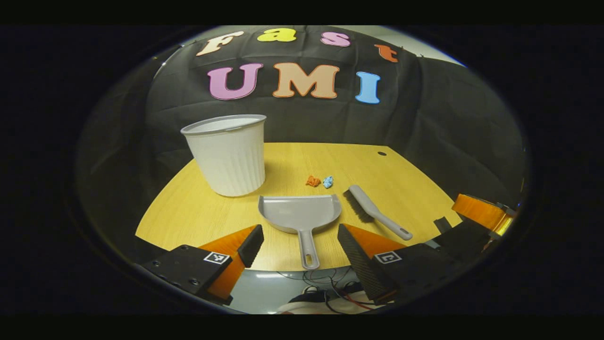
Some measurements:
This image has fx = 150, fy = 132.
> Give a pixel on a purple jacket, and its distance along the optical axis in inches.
There isn't a purple jacket in this view.
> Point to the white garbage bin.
column 229, row 153
